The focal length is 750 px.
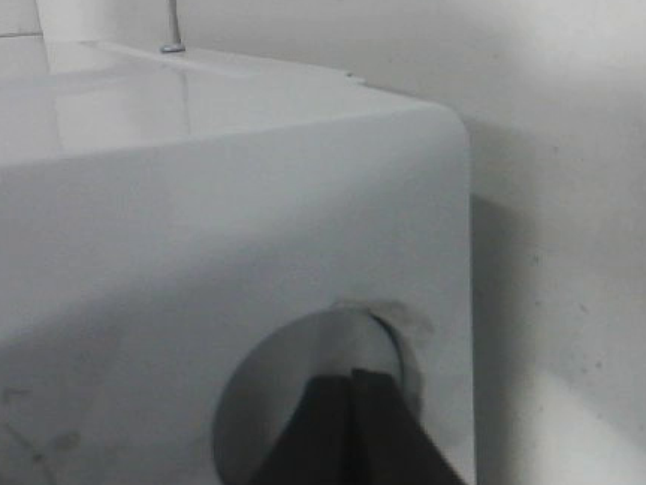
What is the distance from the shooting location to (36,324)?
9.6 cm

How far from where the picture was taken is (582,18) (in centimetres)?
11.3

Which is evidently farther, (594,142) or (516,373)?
(516,373)

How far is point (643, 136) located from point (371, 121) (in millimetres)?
39

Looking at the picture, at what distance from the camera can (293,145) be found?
10.7 cm

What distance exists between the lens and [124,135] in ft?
0.35

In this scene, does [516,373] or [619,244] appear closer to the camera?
[619,244]

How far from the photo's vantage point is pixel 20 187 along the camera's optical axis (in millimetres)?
93

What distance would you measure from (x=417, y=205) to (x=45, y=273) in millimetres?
55

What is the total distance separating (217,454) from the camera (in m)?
0.11

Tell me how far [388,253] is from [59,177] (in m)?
0.05

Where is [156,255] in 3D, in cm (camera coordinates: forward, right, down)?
(10.1, -2.2, 0.2)

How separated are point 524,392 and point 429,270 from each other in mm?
39

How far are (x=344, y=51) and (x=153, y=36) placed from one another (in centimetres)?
21.2

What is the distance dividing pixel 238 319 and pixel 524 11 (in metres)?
0.07

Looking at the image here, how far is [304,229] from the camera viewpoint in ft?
0.36

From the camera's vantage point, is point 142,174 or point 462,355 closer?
point 142,174

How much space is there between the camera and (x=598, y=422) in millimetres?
124

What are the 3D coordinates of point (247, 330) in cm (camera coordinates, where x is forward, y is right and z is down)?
(10.9, -1.1, 1.3)

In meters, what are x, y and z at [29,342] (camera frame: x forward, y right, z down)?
(0.096, -0.037, 0.013)

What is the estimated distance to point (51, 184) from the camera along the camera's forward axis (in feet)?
0.31
